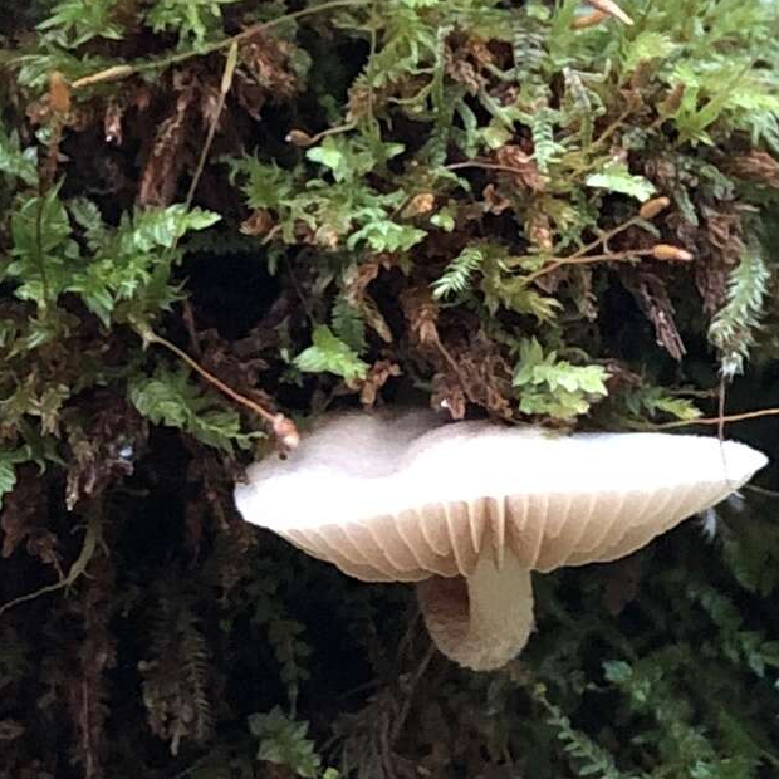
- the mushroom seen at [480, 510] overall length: 2.3 centimeters
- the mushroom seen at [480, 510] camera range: 9.2 centimeters
